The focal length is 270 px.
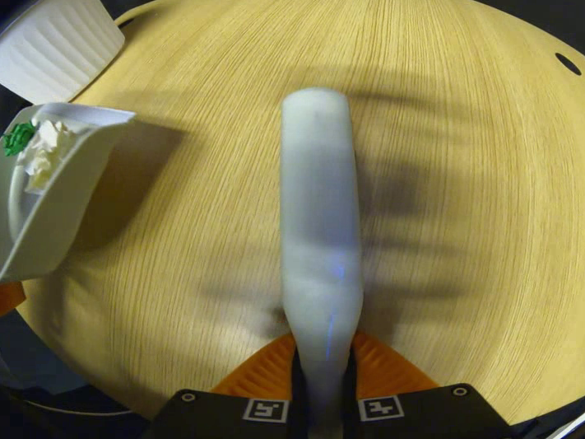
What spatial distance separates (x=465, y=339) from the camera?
0.131 metres

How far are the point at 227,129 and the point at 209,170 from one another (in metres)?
0.034

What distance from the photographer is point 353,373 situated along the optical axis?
93mm

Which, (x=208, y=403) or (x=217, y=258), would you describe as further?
(x=217, y=258)

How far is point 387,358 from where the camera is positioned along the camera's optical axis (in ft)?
0.321

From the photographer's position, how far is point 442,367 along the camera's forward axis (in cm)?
13.0

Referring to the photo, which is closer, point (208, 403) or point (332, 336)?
point (208, 403)

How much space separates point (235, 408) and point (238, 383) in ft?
0.069

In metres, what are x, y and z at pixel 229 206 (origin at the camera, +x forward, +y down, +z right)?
(0.161, -0.009, -0.039)

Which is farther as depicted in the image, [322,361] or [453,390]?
[322,361]

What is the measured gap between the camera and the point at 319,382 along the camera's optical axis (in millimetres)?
95

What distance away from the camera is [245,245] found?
0.157 meters

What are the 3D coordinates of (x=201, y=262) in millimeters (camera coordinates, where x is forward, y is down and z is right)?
(159, 31, -58)

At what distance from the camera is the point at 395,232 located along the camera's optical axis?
14.6 cm

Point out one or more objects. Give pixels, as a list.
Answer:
- wooden desktop (485, 201)

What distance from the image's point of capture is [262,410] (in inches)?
2.56

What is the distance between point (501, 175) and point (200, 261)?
0.215m

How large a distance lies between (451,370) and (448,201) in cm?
13.3
